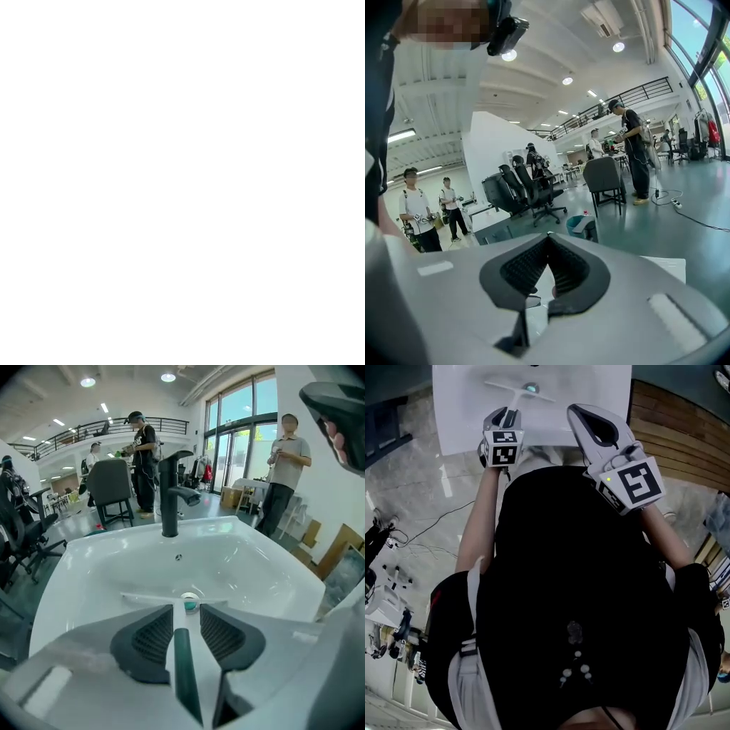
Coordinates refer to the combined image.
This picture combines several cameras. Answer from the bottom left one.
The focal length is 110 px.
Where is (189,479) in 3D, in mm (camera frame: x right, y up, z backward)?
(295, 2994, -4256)

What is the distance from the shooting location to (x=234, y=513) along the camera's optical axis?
1.999 m

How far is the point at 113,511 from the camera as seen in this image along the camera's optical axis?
1.804 m

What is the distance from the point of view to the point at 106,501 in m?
0.862

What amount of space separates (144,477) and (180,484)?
352.5 centimetres

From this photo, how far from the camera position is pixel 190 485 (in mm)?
4362

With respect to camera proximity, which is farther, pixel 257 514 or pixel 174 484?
pixel 257 514

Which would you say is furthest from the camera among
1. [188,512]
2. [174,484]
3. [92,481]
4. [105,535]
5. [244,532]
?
[188,512]

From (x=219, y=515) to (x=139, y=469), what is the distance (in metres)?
1.469

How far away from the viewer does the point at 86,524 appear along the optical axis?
1.417m

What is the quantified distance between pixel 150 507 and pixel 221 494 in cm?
188.4

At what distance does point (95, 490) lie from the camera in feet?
2.380

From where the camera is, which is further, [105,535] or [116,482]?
[116,482]

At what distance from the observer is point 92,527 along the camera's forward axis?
133.2cm

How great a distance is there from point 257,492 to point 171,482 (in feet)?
7.362

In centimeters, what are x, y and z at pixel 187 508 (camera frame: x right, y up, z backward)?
(9.2, 77.8, -207.3)

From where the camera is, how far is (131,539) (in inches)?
10.13
